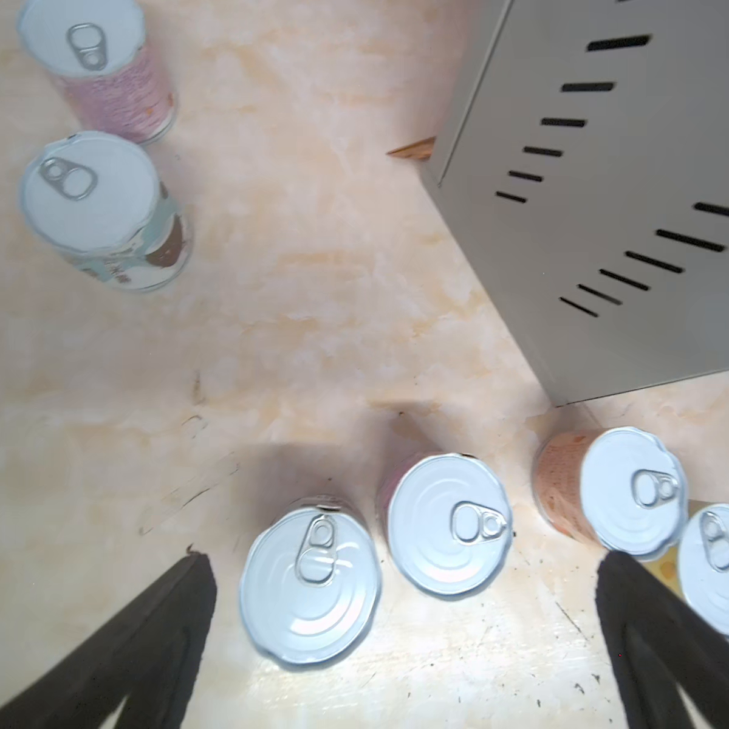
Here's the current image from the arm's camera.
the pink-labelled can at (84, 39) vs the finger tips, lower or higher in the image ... higher
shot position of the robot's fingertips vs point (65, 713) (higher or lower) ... higher
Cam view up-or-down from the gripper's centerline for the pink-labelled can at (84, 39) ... up
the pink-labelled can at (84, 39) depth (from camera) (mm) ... 262
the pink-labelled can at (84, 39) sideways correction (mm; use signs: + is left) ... 200
